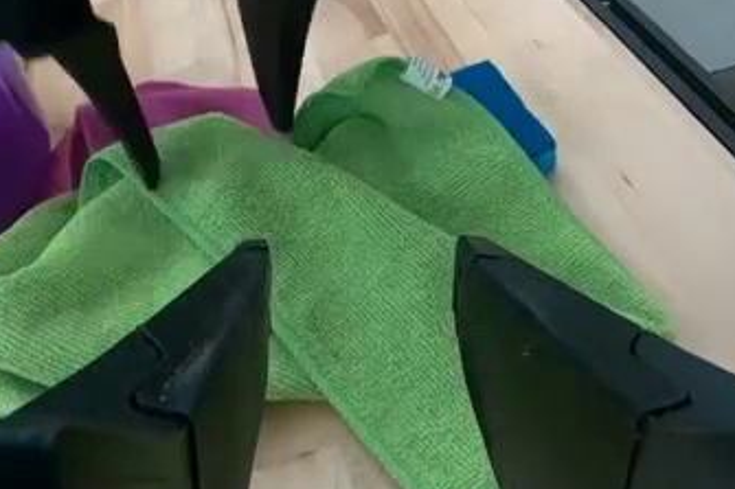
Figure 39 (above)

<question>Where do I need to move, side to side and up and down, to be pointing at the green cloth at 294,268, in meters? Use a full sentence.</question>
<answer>For the TCP to aim directly at the green cloth at 294,268, the required in-plane correction is 0.013 m to the left and 0.078 m down.</answer>
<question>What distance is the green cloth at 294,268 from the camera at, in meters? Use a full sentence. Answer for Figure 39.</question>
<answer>The z-distance from the camera to the green cloth at 294,268 is 0.263 m.</answer>
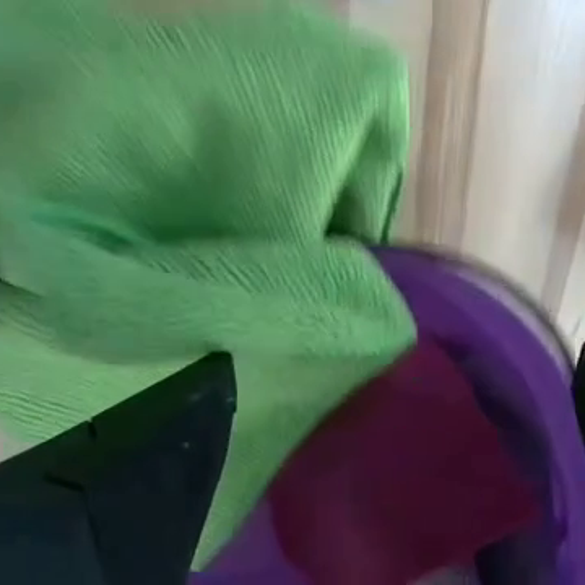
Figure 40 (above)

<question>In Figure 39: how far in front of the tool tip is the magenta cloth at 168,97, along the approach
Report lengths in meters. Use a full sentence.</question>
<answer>The fingertips would draw level with the magenta cloth at 168,97 after a forward move of 0.249 m.</answer>
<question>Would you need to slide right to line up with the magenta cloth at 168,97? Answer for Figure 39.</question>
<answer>no</answer>
